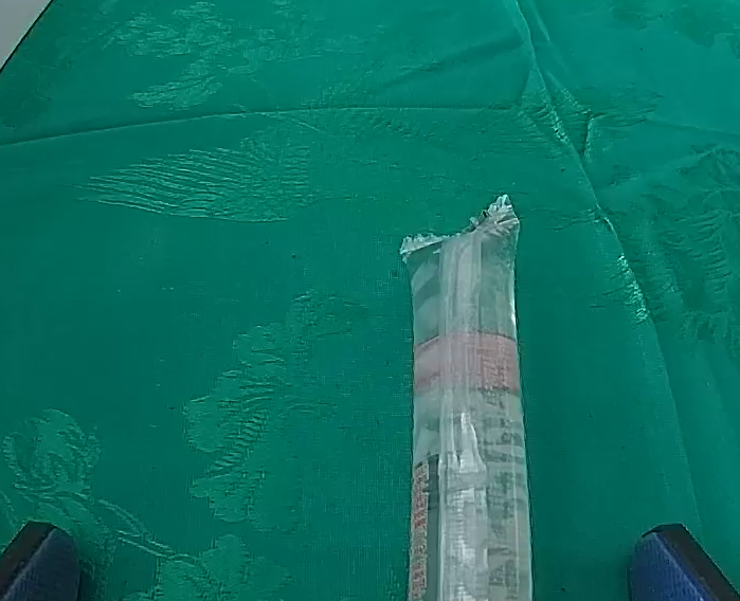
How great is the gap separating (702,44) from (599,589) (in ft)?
0.777

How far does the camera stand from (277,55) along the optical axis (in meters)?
0.214

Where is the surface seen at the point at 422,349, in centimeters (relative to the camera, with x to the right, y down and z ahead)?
(1.0, 0.9, 12.2)

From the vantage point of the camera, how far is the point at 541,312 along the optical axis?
14.4 cm

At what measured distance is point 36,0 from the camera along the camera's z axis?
0.795 feet

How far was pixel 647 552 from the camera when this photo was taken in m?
0.099

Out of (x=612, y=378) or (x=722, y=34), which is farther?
(x=722, y=34)

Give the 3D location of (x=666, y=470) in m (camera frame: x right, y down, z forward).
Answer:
(0.060, 0.033, 0.119)

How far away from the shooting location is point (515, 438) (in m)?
0.105

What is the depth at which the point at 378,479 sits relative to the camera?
118 millimetres

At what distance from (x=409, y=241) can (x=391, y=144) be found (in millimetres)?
40

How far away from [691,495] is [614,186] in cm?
9.2

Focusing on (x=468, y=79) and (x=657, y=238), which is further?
(x=468, y=79)

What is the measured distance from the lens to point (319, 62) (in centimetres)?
21.1

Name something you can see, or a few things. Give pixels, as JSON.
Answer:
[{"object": "long clear snack sleeve", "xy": [466, 569]}]

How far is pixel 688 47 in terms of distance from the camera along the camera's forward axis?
237 mm

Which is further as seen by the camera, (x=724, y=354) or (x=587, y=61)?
(x=587, y=61)

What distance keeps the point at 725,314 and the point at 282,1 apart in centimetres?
20.1
